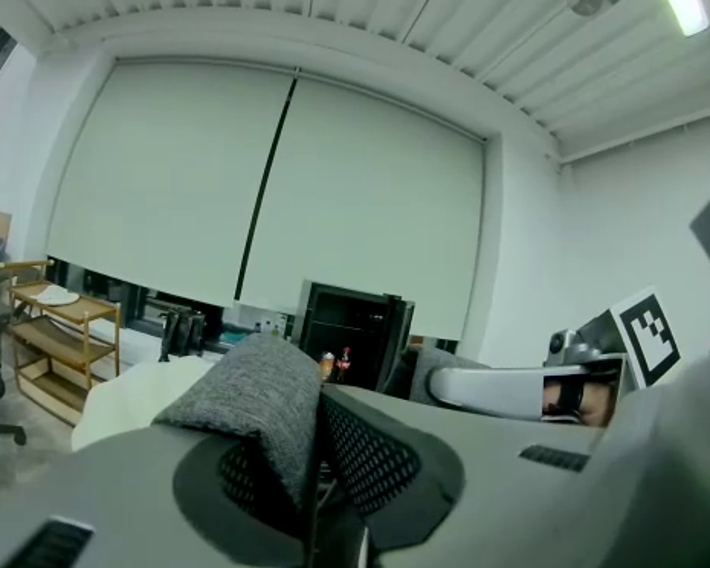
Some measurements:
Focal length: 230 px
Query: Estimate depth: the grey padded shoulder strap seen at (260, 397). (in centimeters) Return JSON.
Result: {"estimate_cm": 7.9}
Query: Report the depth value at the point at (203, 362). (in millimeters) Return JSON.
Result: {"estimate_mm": 1046}
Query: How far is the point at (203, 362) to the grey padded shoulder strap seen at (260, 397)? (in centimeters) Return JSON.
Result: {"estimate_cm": 129.0}
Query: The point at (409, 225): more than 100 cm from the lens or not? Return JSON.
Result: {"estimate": true}
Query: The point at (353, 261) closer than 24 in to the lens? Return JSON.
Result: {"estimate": false}
